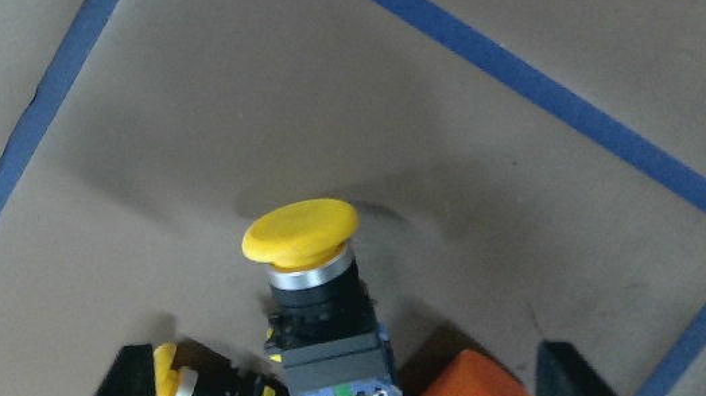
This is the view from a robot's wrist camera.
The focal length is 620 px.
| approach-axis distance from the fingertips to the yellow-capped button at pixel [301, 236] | 1.4 inches. |
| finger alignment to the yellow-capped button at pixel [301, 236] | 0.5 inches left, 0.8 inches up. |
